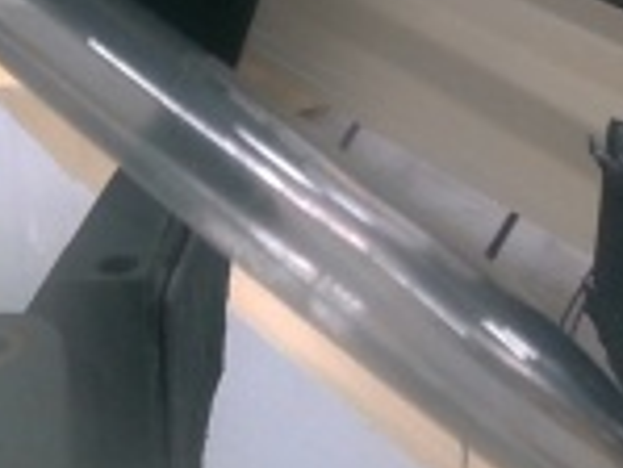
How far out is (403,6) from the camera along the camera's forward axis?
1.551 m

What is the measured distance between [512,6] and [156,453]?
1.436 m

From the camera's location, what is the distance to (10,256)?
0.328m

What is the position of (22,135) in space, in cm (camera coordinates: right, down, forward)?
(-9.6, -3.3, 30.3)

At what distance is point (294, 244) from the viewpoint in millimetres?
72

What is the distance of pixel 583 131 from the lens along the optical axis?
4.592 feet

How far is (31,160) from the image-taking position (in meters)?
0.309

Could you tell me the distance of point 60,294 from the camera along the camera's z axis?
0.075 meters

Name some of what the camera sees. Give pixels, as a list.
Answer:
- lid [248, 198]

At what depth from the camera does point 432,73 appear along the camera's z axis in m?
1.549

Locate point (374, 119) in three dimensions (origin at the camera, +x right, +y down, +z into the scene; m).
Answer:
(0.116, -0.213, 1.657)

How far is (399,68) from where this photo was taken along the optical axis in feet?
5.222
